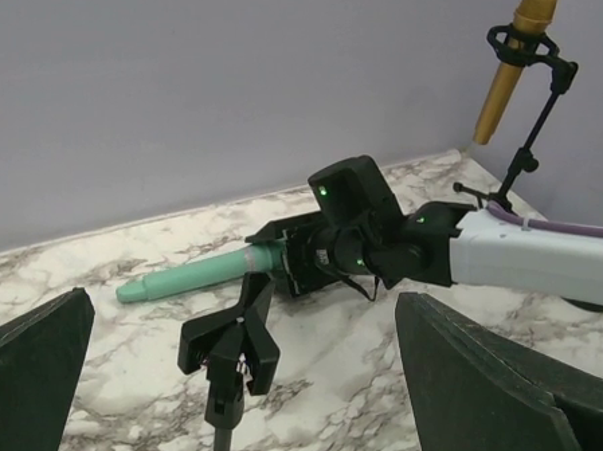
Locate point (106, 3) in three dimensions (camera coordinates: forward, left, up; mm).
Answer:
(559, 211, 240)

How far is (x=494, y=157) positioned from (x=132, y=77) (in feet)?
2.360

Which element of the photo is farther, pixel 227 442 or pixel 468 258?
pixel 468 258

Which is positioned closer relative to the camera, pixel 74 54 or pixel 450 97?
pixel 74 54

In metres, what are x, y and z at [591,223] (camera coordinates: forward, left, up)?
(0.913, -0.488, 0.003)

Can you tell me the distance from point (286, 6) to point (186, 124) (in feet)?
0.658

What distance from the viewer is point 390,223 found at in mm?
533

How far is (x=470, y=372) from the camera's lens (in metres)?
0.098

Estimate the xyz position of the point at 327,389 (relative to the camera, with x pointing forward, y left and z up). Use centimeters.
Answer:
(60.3, -2.9, -19.0)

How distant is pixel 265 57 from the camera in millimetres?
708

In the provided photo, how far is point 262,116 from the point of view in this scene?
769 mm

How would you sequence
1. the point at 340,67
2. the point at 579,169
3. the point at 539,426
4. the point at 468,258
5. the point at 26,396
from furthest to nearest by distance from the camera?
the point at 579,169 → the point at 340,67 → the point at 468,258 → the point at 26,396 → the point at 539,426

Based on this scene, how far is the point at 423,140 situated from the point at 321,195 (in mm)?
519

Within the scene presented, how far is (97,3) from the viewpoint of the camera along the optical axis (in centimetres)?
55.4

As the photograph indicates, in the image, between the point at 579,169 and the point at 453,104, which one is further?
the point at 453,104

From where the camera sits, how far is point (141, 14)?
0.585m

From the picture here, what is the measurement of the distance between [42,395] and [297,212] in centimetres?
73.2

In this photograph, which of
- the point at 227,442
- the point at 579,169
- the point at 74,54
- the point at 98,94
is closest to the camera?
the point at 227,442

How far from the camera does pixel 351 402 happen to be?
0.597m

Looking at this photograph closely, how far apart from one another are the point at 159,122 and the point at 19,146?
6.81 inches

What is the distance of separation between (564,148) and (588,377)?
0.941 metres

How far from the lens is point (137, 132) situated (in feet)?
2.221

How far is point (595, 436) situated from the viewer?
62mm
